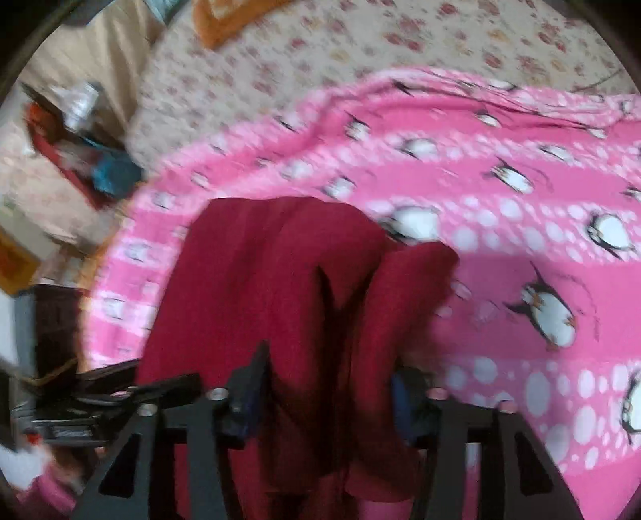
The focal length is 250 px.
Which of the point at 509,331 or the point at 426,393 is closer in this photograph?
the point at 426,393

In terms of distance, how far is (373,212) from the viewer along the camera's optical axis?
0.714ft

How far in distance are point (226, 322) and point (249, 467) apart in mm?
80

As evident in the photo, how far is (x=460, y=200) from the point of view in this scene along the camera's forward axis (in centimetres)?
18.3

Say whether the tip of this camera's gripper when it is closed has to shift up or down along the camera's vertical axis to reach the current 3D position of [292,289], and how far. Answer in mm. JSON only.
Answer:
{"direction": "up", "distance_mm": 34}

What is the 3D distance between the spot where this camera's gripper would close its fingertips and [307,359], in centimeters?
3.6

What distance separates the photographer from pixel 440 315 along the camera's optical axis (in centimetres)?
13.7

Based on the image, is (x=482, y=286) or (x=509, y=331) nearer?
(x=509, y=331)

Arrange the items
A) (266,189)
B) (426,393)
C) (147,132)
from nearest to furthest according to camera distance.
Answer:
(426,393) < (266,189) < (147,132)

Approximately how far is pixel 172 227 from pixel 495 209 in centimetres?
58.1

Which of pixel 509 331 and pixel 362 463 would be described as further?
pixel 509 331

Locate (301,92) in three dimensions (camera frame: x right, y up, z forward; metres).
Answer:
(-0.035, 0.317, 0.319)

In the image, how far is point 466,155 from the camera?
21.1 cm

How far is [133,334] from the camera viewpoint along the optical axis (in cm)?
35.9

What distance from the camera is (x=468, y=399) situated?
107 millimetres

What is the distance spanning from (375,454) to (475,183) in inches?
8.96

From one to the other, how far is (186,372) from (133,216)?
1.803 feet

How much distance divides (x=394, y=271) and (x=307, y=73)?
1.278 feet

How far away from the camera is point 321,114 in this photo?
11.94 inches

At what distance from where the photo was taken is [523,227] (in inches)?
5.50

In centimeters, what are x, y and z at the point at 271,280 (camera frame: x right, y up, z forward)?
(-2.6, 0.2, 12.3)

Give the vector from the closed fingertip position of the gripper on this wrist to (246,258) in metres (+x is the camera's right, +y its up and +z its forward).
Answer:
(-0.046, 0.051, 0.013)

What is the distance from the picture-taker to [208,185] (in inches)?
18.98

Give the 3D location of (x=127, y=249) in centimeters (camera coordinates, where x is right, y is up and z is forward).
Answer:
(-44.8, 7.8, 43.4)

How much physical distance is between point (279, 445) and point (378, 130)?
361mm

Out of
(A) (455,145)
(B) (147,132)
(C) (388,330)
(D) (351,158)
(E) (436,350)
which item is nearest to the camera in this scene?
(C) (388,330)

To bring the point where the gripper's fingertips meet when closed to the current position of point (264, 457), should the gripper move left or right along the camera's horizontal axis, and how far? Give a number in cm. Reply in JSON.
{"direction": "left", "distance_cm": 2.6}
